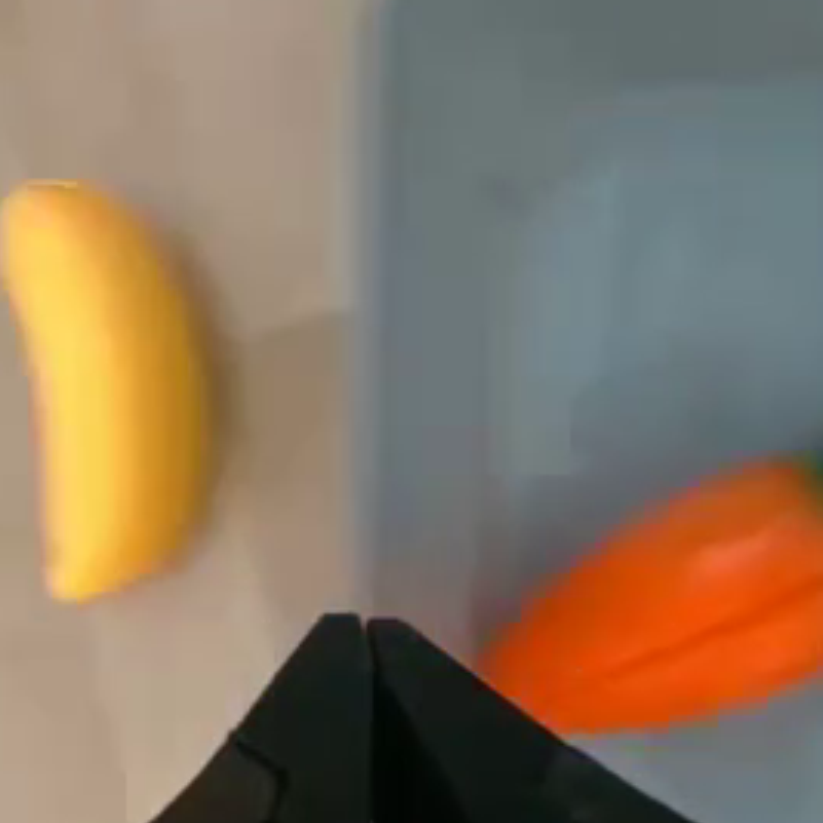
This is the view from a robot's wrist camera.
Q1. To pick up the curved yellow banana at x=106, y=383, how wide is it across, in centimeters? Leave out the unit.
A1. 3.8

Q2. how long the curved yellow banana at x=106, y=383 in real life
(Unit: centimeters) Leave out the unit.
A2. 8.4

